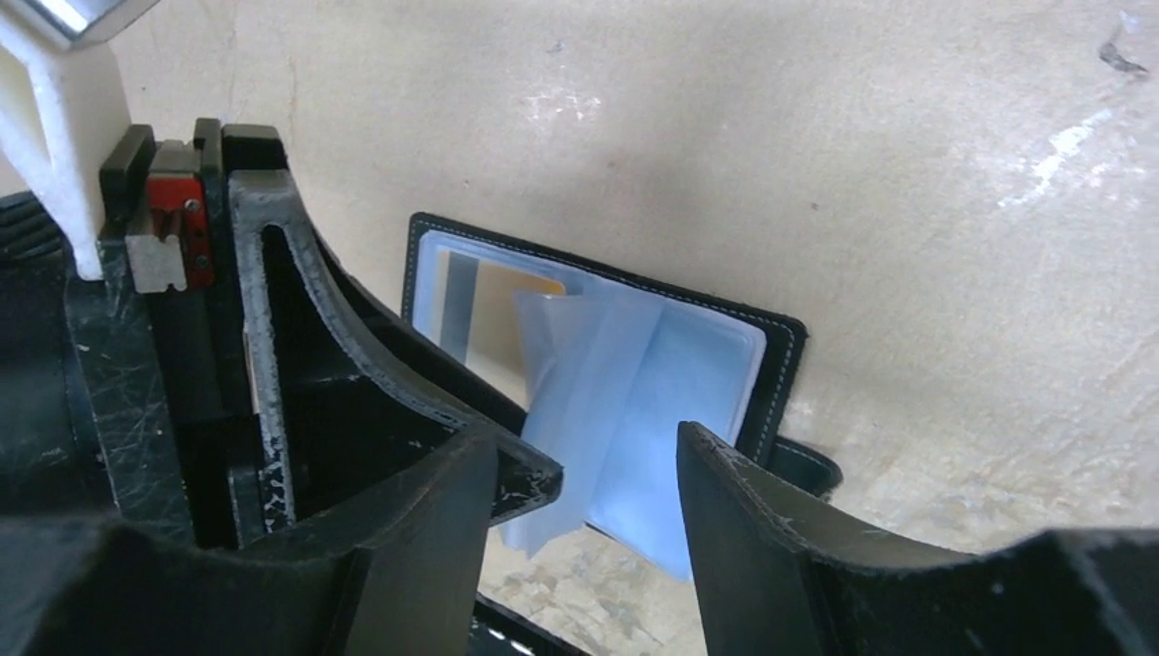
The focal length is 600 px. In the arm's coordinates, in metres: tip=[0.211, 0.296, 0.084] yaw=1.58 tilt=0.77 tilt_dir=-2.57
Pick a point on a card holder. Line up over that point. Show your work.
Card holder: at (629, 356)
Where the gripper would land: (667, 382)
Gap right in the image ~ -0.014 m
Gap up in the image ~ 0.009 m
Image right, in the arm's axes = (cos(yaw), sin(yaw)) = (cos(1.58), sin(1.58)) = (-0.009, 1.000)
Image up, in the arm's axes = (-sin(yaw), cos(yaw)) = (-1.000, -0.009)
Move = gap right * image right + gap up * image up = -0.014 * (-0.009, 1.000) + 0.009 * (-1.000, -0.009) = (-0.009, -0.014) m
Goal = tip + move = (0.211, 0.296) + (-0.009, -0.014) = (0.202, 0.282) m
Distance to move = sqrt((-0.009)**2 + (-0.014)**2) = 0.017 m
Already lined up (within 0.02 m)? 0.017 < 0.02, so yes
